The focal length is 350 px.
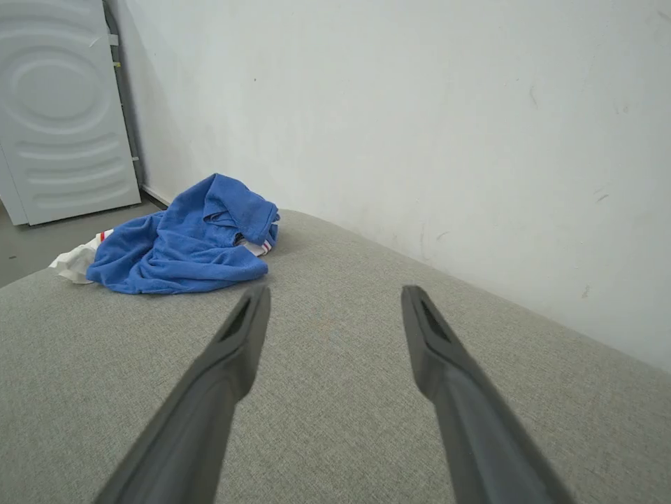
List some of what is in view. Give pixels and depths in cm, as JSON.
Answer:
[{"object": "garment", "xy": [186, 242], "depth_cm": 41.6}]

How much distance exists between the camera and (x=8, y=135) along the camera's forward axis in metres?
1.199

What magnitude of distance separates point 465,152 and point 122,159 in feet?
4.934

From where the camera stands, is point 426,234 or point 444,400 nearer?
point 444,400

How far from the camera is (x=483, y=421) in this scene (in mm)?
66

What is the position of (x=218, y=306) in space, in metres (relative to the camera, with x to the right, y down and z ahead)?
(-0.119, 0.055, 0.351)

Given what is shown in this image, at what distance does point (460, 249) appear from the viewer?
0.584m

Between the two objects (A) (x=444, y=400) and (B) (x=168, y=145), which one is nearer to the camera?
(A) (x=444, y=400)

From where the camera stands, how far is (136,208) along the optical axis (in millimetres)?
1615

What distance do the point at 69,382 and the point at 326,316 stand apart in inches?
8.77

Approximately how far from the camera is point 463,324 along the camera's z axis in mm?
355

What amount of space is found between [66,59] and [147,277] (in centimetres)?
136.8

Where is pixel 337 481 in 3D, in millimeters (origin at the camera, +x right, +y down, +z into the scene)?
(1, 138, 208)

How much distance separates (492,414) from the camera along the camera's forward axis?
6.7 cm

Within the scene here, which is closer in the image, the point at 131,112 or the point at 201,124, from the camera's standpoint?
the point at 201,124

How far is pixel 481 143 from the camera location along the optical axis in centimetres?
50.8

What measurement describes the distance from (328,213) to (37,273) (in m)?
0.527

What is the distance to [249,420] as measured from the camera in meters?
0.242
